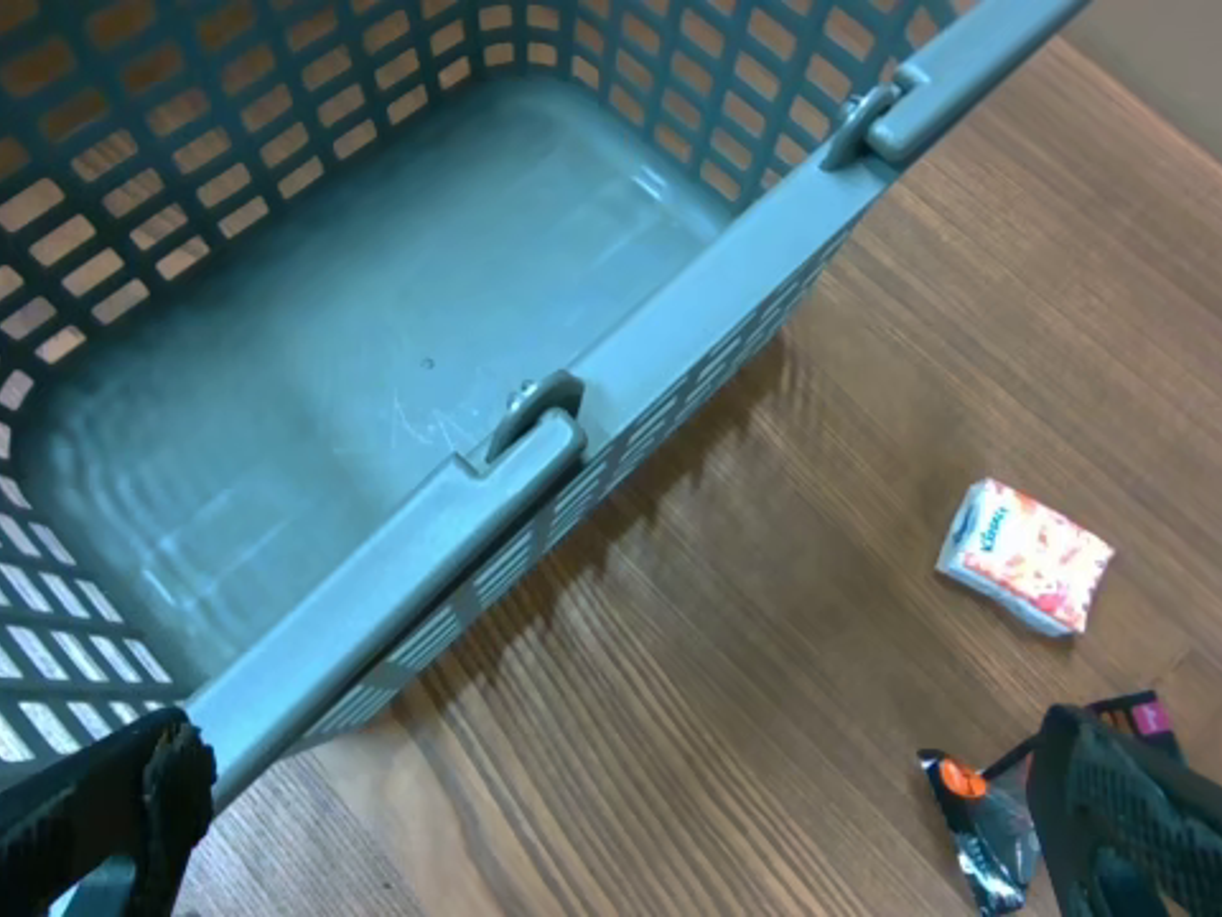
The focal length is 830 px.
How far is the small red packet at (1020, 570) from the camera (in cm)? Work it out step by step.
Actual span ≈ 5.3 cm
Endpoints: (1002, 604), (1052, 513)
Span in pixels = √((1052 - 1002)² + (604 - 513)²) = 104 px
Distance = focal length · actual span / span in pixels = 830 · 5.3 / 104 = 42.3 cm
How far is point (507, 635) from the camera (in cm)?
40.5
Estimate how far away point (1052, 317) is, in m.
0.492
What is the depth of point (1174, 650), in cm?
42.4
